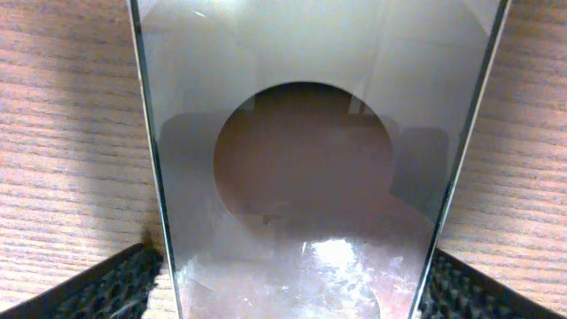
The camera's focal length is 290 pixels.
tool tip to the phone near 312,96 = 0.056 m
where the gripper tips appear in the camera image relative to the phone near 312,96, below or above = below
